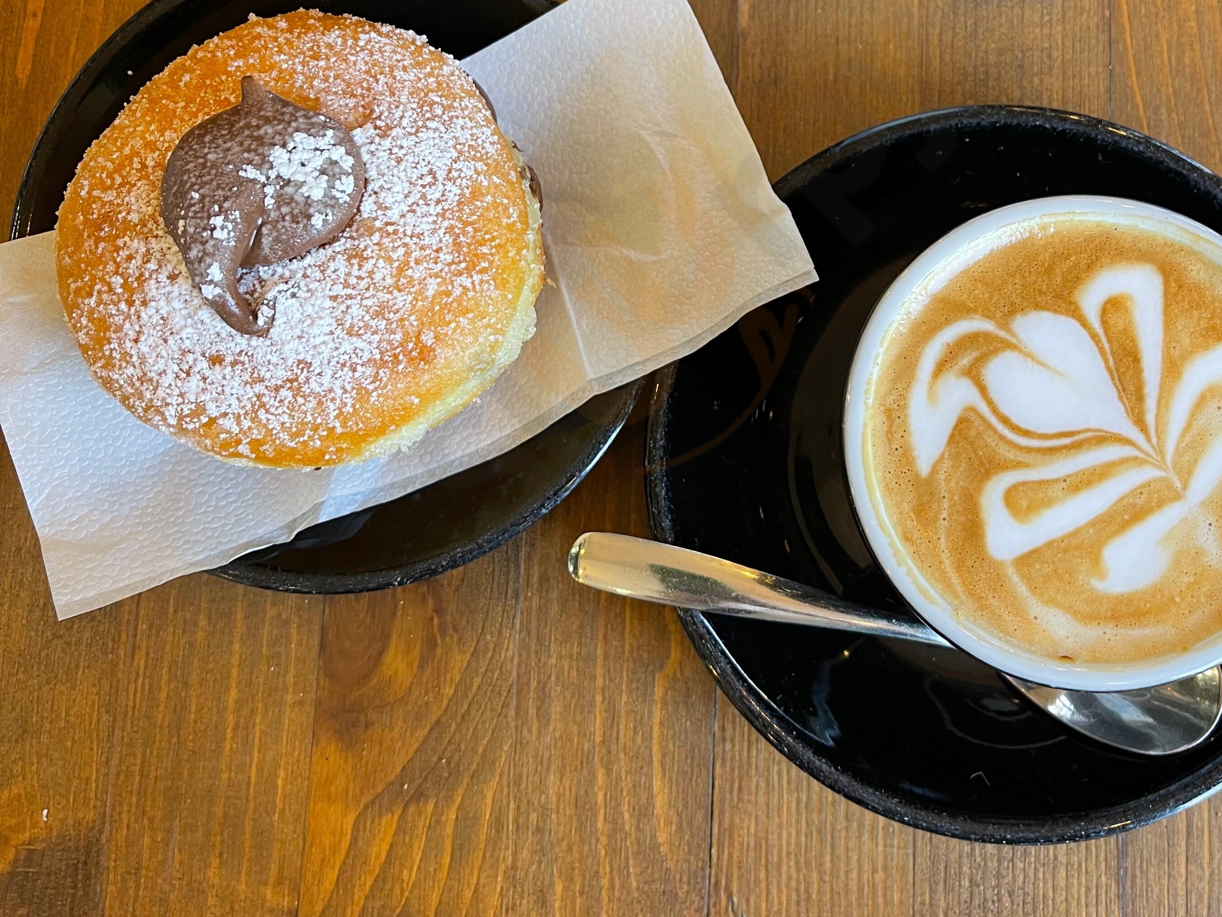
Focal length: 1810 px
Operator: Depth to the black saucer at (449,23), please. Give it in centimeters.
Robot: About 39cm.
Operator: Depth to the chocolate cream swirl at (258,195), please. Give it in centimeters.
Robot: About 33cm.
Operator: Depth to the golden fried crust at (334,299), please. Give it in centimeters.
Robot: About 35cm.
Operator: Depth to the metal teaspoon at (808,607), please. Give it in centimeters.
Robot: About 36cm.
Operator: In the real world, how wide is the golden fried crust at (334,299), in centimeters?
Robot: Probably around 9cm.
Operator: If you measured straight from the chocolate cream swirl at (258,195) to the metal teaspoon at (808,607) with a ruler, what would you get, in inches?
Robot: My estimate is 5in.
